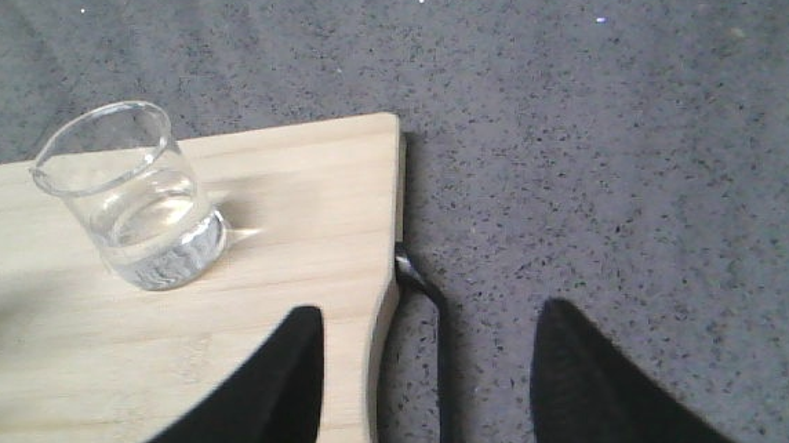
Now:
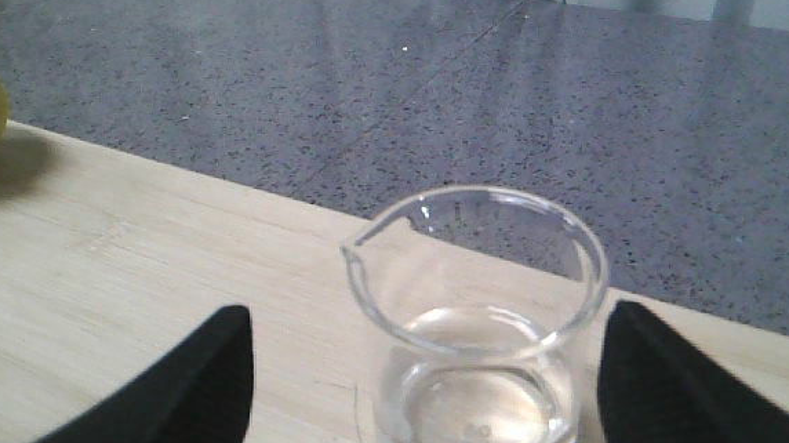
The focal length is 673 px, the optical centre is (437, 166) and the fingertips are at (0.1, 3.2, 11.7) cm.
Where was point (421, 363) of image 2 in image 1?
[118, 220]
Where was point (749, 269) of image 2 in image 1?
[344, 87]
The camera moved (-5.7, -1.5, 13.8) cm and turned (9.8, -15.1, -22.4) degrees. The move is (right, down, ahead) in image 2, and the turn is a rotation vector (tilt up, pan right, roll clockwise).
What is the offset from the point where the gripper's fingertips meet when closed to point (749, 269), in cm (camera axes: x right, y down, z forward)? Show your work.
In image 1: (344, 87)
Lens distortion: small
Corrected for the turn = (344, 87) rotated by (-9.8, 15.1, 22.4) degrees = (533, 205)
Disparity in x = 533 - 749 = -216 px
Pixels from centre = 533 - 437 = 96 px
Depth = (focal length × move right - pixels from centre × move ahead) / disparity = (673 × (-5.7) - 96 × 13.8) / (-216) = (-3836.1 - 1324.8) / (-216) = -5160.9 / (-216) = 23.9 cm
Right of the camera = (x - centre x) × depth / focal length = (749 - 437) × 23.9 / 673 = 11.1 cm
Down from the camera = (y - centre y) × depth / focal length = (269 - 166) × 23.9 / 673 = 3.7 cm
Offset = (right, down, depth) - fingertips = (11.1, 3.7, 23.9) - (0.1, 3.2, 11.7) = (11.0, 0.5, 12.2) cm
Between the fingers? no
